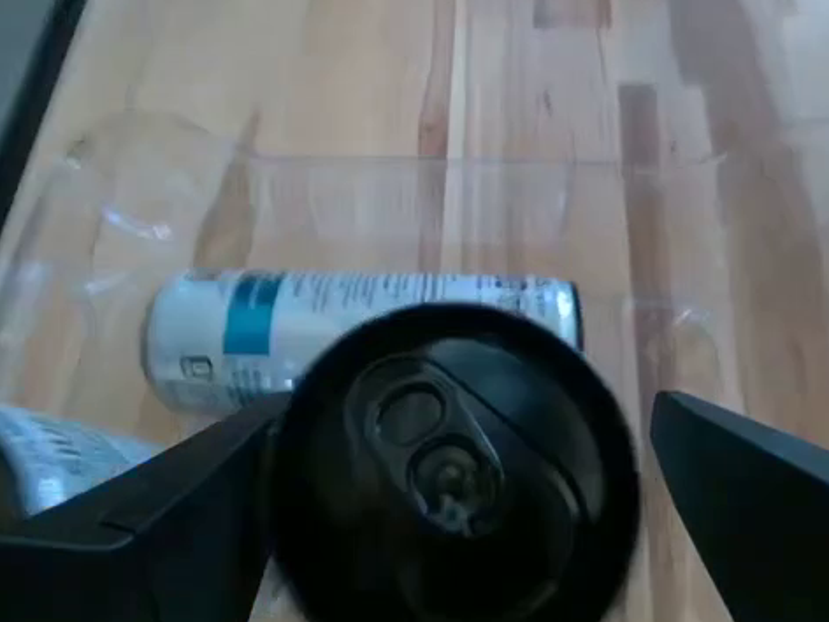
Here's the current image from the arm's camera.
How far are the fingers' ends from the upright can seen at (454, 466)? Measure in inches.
1.1 inches
